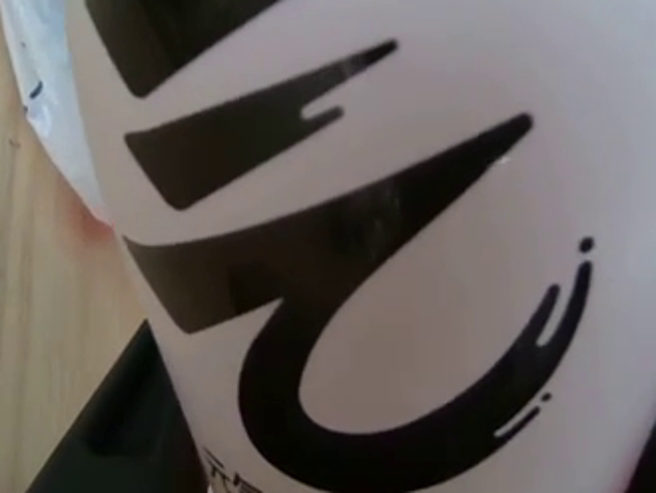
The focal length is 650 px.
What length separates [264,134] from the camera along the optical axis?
0.054m

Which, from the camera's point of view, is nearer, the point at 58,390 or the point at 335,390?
the point at 335,390

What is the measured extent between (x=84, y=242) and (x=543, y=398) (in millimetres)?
203

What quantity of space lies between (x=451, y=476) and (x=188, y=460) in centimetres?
3.5

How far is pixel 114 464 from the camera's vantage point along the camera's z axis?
7.6 cm

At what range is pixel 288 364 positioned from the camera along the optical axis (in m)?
0.063

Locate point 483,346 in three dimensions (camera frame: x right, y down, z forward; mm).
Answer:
(14, 9, 59)

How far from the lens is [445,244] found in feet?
0.181

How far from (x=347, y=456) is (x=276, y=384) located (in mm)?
11

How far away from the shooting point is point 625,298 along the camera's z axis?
0.059 meters

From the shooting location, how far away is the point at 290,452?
69mm

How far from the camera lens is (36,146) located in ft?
0.705

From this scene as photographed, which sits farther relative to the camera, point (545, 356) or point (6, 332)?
point (6, 332)

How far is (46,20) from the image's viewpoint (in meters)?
0.195

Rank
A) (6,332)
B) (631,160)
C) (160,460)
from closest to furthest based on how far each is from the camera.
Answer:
(631,160)
(160,460)
(6,332)

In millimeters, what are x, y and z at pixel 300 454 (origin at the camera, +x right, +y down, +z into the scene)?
(-3, 22, 68)

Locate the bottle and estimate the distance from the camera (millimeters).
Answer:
(409, 266), 56 millimeters

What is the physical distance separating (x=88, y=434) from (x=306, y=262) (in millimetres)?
42
